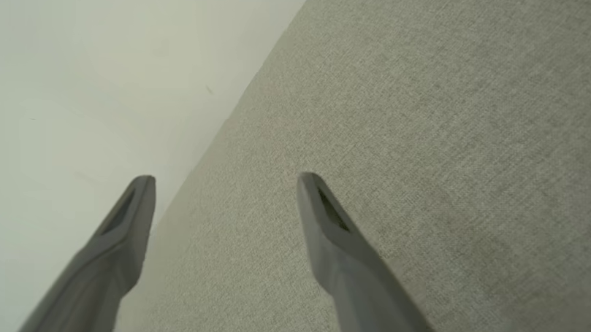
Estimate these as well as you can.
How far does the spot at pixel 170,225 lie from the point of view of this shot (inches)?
It's about 17.2 inches away.
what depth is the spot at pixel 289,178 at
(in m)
I'd estimate 0.262 meters.
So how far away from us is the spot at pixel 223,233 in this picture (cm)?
Around 30.7 centimeters.
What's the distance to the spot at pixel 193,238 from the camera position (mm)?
Depth: 357 millimeters.
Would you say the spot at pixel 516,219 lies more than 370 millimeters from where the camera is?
no
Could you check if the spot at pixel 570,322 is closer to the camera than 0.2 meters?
yes
